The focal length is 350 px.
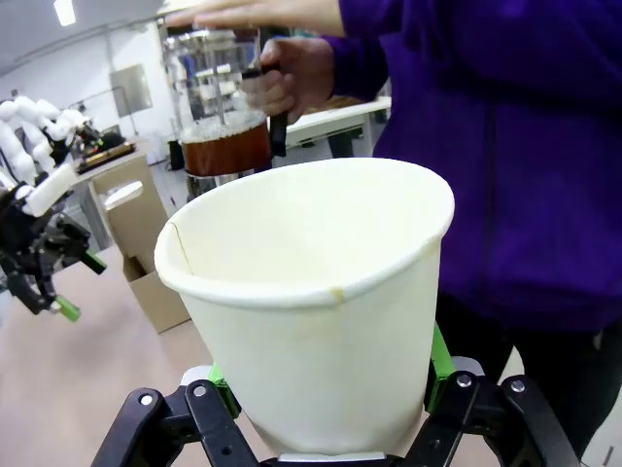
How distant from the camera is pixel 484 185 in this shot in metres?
0.276

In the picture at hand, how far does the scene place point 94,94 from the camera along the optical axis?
4854mm

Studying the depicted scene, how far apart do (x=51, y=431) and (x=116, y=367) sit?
13.6cm

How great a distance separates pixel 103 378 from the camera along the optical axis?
0.391 meters

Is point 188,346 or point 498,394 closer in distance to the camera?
point 498,394

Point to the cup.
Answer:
(311, 322)

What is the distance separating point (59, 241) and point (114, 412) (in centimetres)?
22.8

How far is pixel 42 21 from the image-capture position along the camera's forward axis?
330.3 centimetres

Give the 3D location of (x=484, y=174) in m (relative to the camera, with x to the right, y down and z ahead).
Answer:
(0.148, -0.057, 0.273)

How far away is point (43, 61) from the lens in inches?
161.75

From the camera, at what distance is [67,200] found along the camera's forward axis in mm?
1850

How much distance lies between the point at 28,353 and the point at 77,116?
1862mm

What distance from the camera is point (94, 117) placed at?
16.339ft

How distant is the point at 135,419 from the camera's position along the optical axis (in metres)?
0.081

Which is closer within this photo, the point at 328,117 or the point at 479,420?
the point at 479,420

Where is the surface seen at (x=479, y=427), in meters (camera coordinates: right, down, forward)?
(0.050, 0.055, 0.087)

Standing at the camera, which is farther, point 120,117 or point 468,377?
point 120,117

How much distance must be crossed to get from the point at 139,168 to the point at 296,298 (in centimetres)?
48.0
